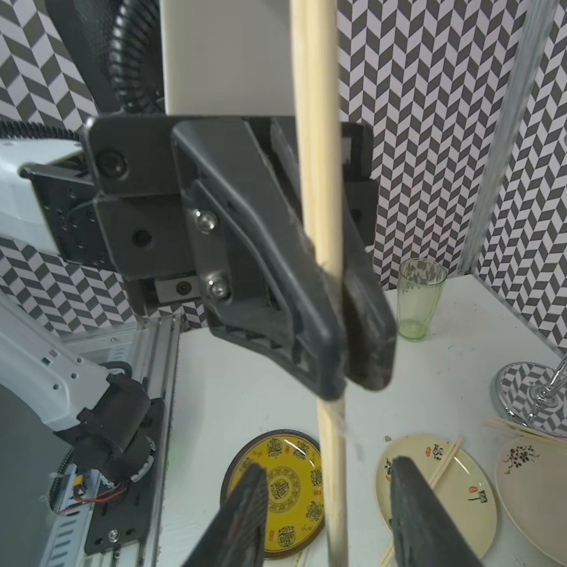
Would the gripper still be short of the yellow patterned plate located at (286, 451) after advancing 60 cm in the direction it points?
no
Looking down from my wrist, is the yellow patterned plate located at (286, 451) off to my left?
yes
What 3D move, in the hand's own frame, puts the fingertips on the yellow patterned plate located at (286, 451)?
left 3.7 cm, then down 30.9 cm, then forward 25.8 cm
